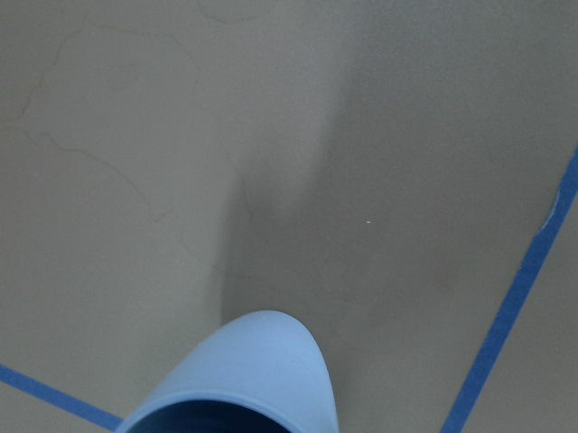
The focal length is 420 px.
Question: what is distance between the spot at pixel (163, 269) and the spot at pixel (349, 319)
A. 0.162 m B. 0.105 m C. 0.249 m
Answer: B. 0.105 m

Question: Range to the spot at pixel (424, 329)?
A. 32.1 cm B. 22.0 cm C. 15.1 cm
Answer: B. 22.0 cm

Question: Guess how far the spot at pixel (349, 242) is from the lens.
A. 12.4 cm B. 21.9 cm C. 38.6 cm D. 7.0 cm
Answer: B. 21.9 cm

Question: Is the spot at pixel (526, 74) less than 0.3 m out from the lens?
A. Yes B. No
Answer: A. Yes

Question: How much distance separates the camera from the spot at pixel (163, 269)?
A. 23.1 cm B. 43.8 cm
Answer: A. 23.1 cm

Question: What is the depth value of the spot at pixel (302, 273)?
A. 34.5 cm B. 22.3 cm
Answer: B. 22.3 cm

